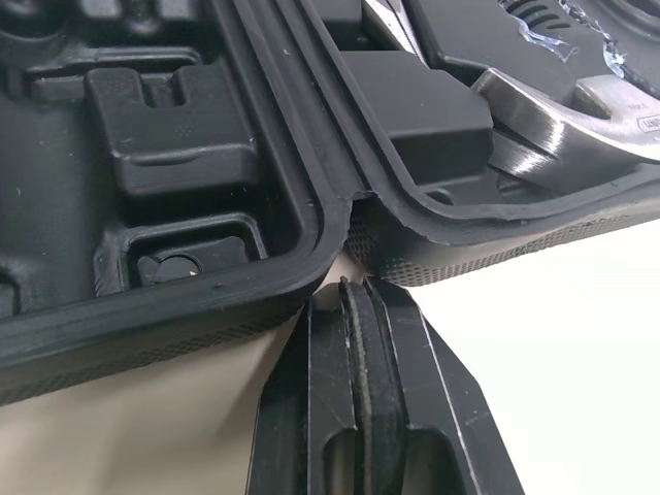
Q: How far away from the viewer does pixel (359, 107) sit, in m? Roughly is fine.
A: 0.09 m
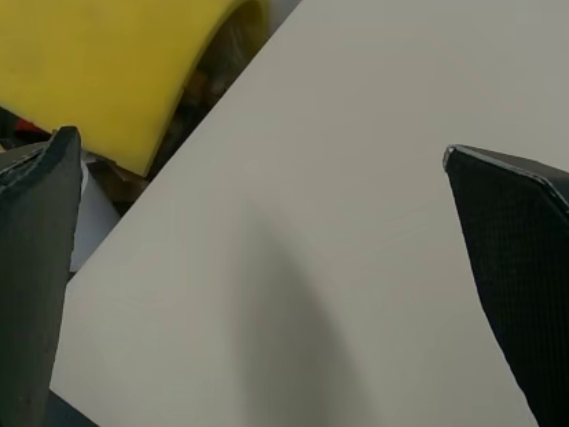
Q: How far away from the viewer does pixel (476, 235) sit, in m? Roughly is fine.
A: 0.09 m
